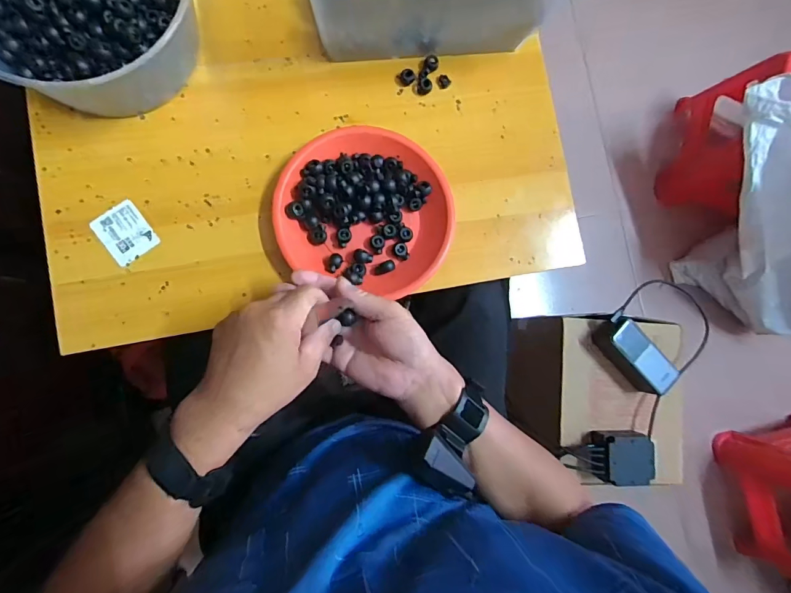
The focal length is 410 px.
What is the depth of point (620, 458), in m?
0.648
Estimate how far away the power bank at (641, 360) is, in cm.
69.9
